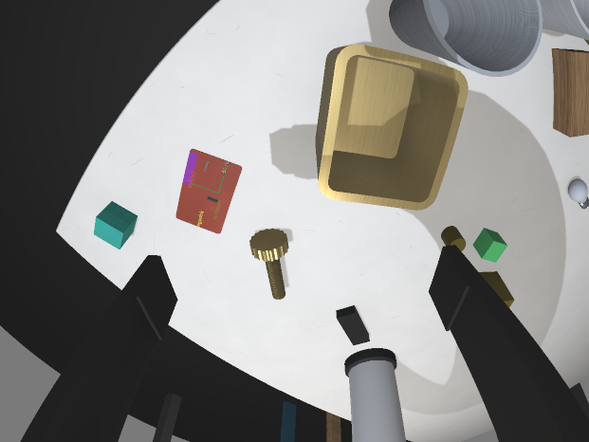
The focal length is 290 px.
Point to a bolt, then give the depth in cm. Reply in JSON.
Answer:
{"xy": [271, 249], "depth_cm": 27.2}

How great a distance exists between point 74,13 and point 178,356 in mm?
2052

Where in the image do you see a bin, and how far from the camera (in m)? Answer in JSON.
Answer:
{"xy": [386, 126], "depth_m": 0.236}

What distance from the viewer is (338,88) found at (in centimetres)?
14.7

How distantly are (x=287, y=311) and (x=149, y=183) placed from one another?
0.783 feet

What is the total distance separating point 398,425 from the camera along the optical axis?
0.315 meters

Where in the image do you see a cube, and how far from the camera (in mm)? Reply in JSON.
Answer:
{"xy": [489, 245], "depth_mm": 274}

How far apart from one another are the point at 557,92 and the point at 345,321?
1.233 feet

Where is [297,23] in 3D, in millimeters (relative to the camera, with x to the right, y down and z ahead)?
(2, -158, 194)

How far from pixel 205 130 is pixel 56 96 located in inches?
45.27

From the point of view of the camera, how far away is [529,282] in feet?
1.116

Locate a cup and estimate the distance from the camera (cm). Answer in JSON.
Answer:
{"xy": [471, 29], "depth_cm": 15.3}

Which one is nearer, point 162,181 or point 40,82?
point 162,181

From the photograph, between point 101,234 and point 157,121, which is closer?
point 157,121

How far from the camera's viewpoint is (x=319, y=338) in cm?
41.0

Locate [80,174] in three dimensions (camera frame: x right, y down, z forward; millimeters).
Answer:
(-948, -206, 1025)

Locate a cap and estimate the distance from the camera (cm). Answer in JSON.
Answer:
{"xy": [452, 237], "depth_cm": 27.7}

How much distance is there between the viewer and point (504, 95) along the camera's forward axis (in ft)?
0.684

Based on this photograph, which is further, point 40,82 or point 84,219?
point 40,82

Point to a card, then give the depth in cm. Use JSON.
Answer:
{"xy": [207, 191], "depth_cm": 28.1}

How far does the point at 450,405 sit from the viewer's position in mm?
607

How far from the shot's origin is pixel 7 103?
31.94 inches

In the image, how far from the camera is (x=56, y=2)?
60.7 centimetres
